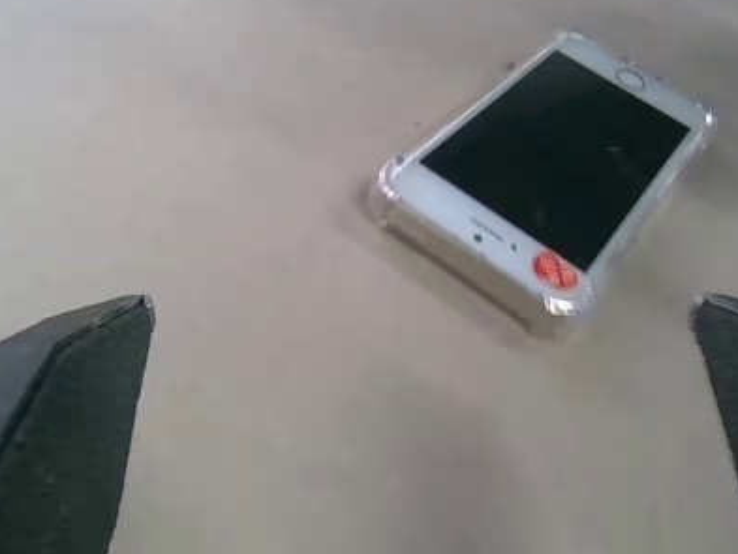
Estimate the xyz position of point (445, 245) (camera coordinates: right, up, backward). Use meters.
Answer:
(0.018, 0.008, -0.176)

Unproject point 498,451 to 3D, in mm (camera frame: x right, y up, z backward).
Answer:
(25, -33, -141)

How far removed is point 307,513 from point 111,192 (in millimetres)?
82

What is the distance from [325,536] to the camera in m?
0.119

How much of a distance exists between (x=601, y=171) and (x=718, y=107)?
0.288ft

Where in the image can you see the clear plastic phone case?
(391, 190)

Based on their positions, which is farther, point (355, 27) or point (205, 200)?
point (355, 27)

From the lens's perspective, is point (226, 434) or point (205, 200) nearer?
point (226, 434)

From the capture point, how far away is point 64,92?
17.3cm

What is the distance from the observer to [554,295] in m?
0.171

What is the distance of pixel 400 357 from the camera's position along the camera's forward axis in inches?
5.93

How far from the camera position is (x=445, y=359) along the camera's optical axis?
6.09 inches

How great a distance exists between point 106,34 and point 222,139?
46mm

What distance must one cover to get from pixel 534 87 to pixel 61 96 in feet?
0.440

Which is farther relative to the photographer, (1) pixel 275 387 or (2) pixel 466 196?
(2) pixel 466 196

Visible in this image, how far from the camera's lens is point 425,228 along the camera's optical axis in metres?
0.177

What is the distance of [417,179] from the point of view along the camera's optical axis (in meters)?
0.184

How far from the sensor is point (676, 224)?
8.49 inches
